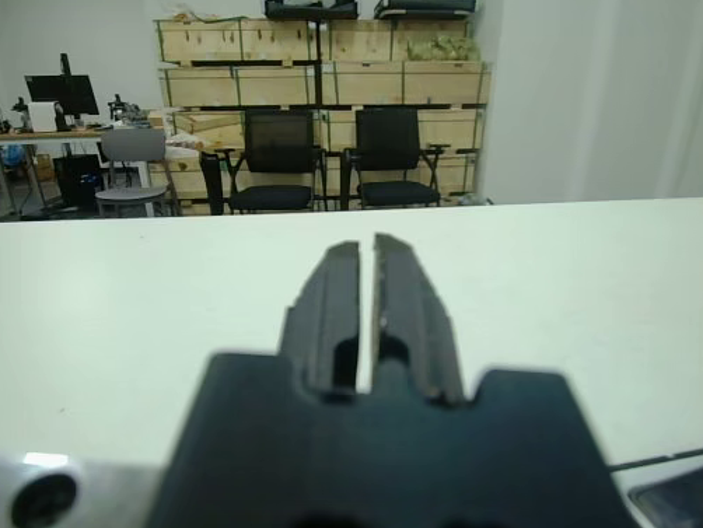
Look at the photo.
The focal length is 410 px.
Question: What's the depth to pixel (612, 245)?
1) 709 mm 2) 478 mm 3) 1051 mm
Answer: 2

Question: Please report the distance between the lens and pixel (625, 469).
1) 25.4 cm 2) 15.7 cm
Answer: 2

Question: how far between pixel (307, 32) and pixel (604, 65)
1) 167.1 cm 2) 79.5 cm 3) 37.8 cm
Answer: 1

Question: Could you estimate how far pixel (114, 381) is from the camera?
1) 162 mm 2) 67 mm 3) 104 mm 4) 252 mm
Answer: 4

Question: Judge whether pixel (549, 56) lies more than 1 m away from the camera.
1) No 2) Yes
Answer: 2

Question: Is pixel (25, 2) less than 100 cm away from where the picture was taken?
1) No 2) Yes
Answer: 1

